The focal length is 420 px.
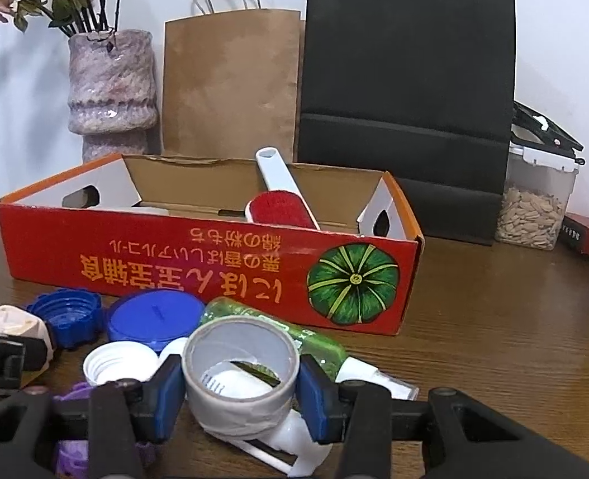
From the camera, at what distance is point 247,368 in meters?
0.153

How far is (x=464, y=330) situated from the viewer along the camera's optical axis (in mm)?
292

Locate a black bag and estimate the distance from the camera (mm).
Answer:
(405, 98), 454 mm

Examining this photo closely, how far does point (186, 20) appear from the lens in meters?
0.528

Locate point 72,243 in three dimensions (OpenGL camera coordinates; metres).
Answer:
(-0.166, -0.002, -0.282)

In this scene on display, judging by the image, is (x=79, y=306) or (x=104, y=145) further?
(x=104, y=145)

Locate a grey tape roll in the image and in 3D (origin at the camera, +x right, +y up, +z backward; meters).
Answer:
(240, 380), at (-0.019, -0.052, -0.146)

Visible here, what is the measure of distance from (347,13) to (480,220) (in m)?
0.291

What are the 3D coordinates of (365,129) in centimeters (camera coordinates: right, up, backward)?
(8.5, 12.8, -47.3)

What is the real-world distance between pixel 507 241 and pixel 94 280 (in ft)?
1.560

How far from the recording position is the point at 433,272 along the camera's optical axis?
38.8 cm

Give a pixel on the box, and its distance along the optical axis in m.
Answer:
(207, 260), 0.273 m

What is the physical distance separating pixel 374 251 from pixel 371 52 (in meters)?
0.297

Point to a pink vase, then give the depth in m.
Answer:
(112, 98), 0.500 m

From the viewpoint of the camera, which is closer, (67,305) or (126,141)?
(67,305)

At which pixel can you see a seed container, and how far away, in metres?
(531, 204), 0.467 metres

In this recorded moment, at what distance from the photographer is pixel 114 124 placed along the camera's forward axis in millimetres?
513

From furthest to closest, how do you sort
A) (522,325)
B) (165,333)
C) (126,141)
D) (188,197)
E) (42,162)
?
(42,162)
(126,141)
(188,197)
(522,325)
(165,333)

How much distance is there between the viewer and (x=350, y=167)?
19.20 inches

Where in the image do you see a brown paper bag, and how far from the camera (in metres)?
(232,81), 0.522 metres

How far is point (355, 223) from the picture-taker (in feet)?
1.599

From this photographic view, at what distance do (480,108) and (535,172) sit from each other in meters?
0.107

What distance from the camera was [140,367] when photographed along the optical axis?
201mm
